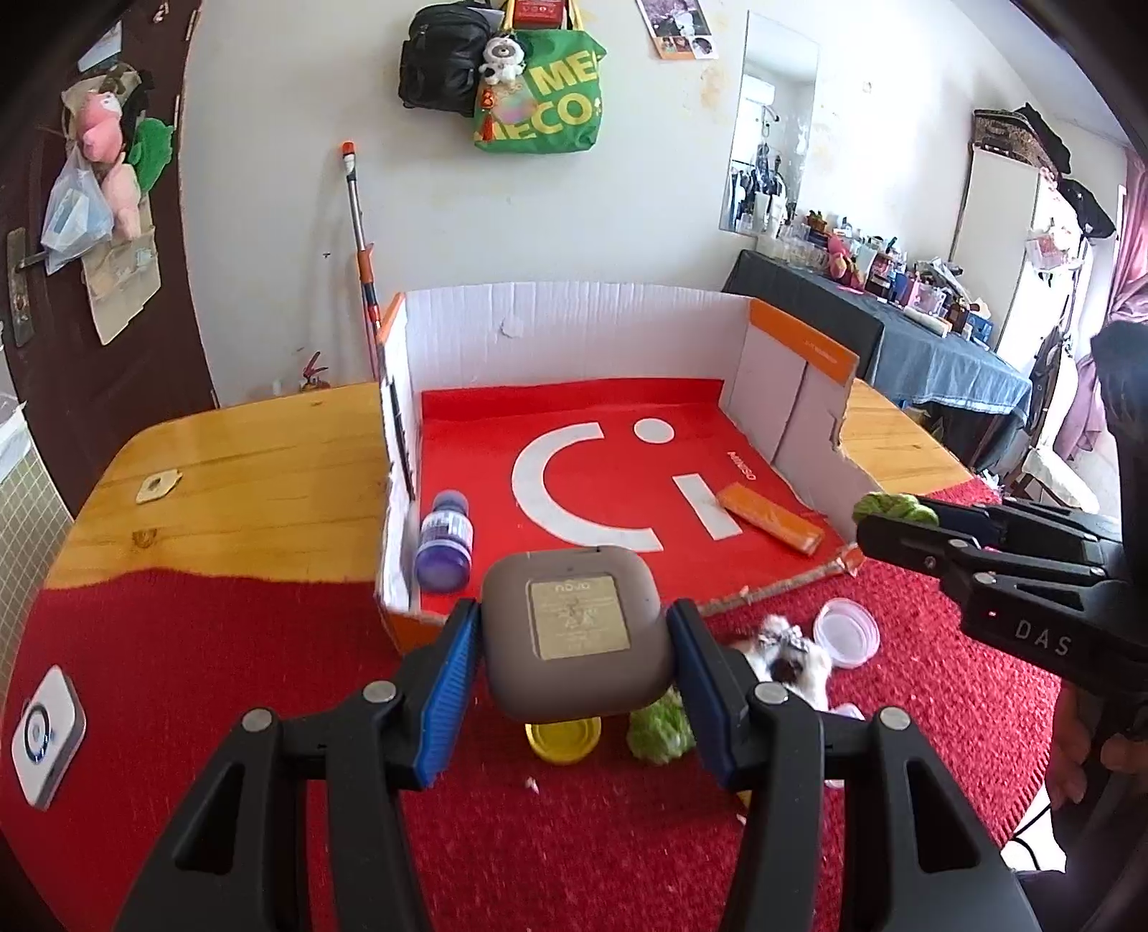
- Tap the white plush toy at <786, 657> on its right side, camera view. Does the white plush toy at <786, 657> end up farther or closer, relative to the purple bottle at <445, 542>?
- Closer
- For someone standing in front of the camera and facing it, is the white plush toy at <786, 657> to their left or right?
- Left
